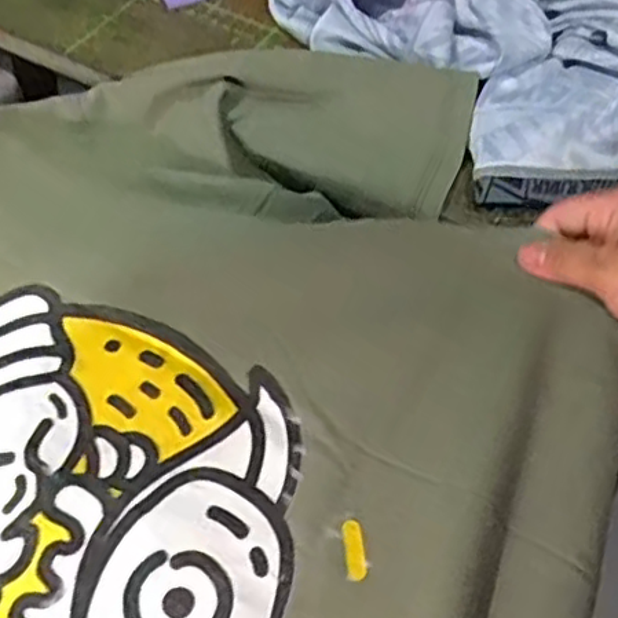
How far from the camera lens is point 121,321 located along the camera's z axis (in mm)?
394

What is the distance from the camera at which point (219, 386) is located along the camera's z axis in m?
0.370

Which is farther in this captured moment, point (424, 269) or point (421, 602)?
point (424, 269)

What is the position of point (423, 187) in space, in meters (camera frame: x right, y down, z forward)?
(0.067, -0.070, 0.460)

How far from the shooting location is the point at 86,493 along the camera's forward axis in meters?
0.344

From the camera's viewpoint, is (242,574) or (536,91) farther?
(536,91)

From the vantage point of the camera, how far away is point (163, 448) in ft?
1.169

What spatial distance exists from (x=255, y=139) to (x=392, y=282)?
0.490 feet

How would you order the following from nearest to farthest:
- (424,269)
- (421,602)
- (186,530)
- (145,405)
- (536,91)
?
(421,602) < (186,530) < (145,405) < (424,269) < (536,91)

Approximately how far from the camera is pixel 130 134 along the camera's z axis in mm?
506

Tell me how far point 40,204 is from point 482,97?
10.33 inches

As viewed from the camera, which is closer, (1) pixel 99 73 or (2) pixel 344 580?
(2) pixel 344 580

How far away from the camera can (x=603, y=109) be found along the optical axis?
0.464 m

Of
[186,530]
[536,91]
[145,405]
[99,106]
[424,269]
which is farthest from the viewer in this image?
[99,106]

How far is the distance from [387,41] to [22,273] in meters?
0.266

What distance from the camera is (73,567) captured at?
32.4 centimetres

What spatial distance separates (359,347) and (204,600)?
5.23 inches

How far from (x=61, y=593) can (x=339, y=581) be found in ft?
0.371

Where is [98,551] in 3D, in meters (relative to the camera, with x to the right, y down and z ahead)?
(-0.088, 0.102, 0.329)

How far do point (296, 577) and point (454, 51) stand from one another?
329 millimetres

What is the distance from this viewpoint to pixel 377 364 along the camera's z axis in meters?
0.364

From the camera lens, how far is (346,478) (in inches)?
13.35

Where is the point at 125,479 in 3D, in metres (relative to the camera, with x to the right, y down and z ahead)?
(-0.081, 0.076, 0.348)
